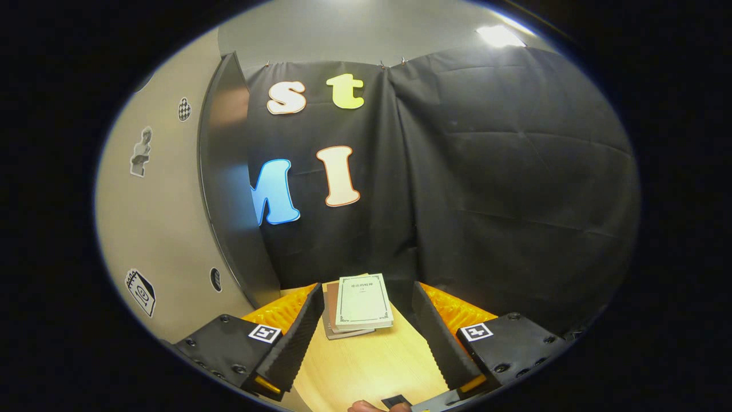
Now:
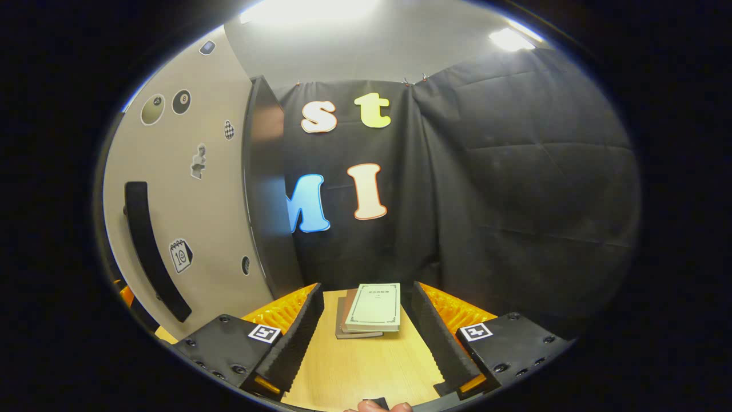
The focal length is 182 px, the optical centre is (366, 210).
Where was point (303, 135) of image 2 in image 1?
[268, 117]
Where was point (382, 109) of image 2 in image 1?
[355, 90]
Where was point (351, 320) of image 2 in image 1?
[341, 319]
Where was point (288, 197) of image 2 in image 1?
[252, 186]
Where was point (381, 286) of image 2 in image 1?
[362, 278]
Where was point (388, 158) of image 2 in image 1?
[360, 140]
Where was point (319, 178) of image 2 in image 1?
[286, 164]
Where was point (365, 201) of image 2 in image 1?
[336, 187]
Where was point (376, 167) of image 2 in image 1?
[348, 150]
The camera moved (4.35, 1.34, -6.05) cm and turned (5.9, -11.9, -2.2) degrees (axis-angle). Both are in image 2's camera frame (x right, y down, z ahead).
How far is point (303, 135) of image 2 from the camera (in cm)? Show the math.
Match in image 1: (268, 117)
Lens distortion: too large to triangulate
Depth ≈ 83.4 cm
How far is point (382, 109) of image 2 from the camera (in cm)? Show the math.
Match in image 1: (355, 90)
Lens distortion: too large to triangulate
Depth ≈ 93.5 cm
